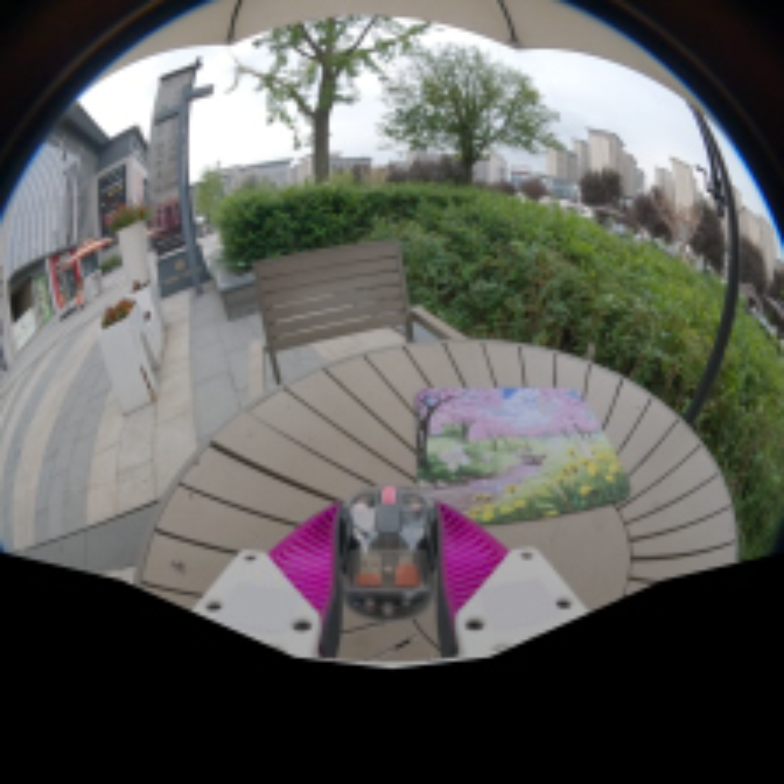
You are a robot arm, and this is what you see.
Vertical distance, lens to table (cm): 27.1
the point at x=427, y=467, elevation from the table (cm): 0.0
